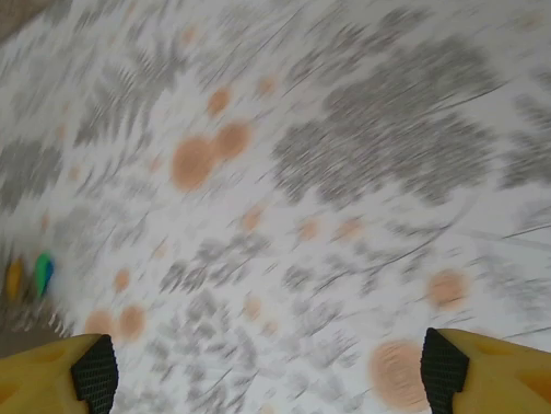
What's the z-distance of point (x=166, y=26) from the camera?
39.4 cm
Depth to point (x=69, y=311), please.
39.8 cm
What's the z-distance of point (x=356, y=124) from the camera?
28.6 cm
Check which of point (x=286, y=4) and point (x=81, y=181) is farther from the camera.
Point (x=81, y=181)
